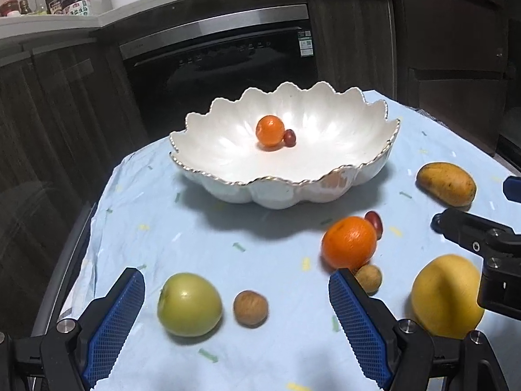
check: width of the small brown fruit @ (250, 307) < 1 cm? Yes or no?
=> no
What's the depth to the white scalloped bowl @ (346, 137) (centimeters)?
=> 36 cm
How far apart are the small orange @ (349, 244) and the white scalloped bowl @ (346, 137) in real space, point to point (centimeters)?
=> 22 cm
